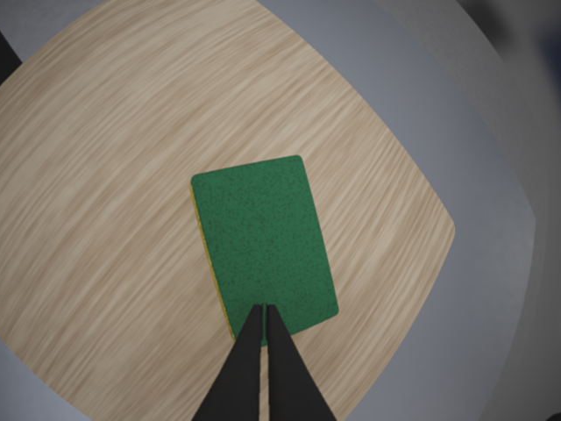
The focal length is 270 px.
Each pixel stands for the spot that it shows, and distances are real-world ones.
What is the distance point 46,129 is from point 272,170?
16.6 centimetres

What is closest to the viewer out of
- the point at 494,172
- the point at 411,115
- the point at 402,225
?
the point at 402,225

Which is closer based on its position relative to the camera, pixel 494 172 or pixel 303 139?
pixel 303 139

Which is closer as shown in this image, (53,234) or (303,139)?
(53,234)

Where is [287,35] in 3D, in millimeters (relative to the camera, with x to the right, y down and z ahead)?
(9, -160, 209)

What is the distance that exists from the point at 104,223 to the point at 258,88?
0.149 meters

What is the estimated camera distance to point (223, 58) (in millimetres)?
184

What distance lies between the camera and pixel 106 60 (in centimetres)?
14.9

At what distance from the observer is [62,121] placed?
0.444 feet

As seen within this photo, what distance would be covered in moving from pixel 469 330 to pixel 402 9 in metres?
2.599

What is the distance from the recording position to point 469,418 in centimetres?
29.2

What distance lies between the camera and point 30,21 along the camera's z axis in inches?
27.52

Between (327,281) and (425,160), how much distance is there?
7.35 inches

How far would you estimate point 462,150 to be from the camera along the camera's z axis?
0.970ft

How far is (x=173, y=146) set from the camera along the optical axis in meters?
0.165

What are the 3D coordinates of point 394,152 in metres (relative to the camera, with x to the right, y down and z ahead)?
(0.110, -0.056, 0.238)

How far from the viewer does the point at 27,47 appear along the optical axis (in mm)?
709
